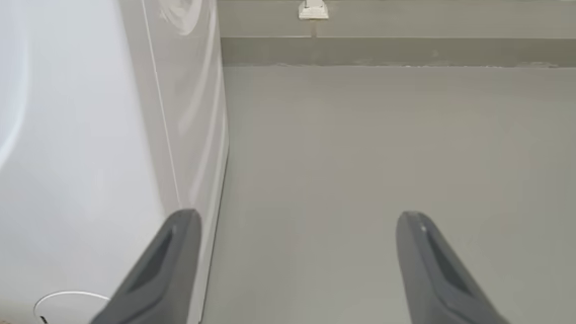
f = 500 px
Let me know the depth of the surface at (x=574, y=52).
about 1155 mm
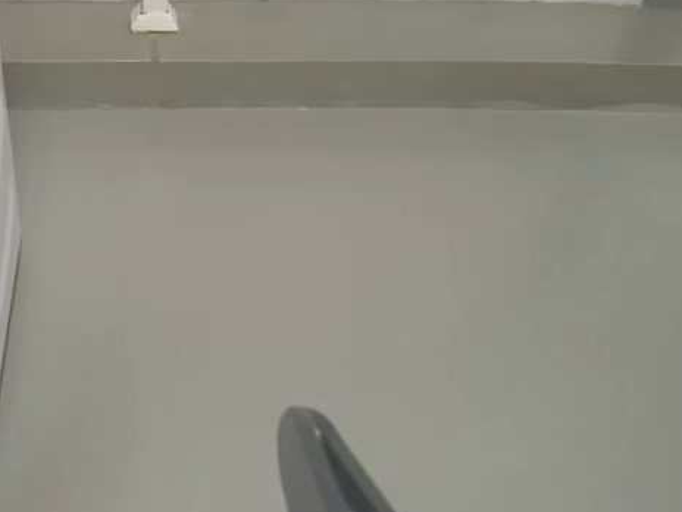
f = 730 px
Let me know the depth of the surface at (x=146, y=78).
about 1075 mm
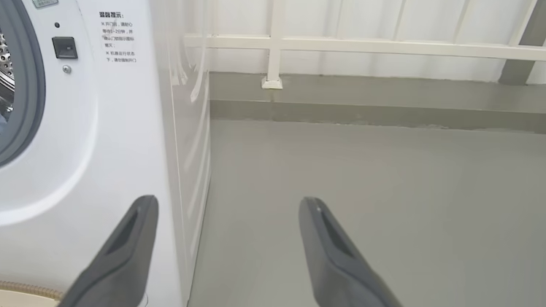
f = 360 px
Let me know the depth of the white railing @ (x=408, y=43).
about 1281 mm
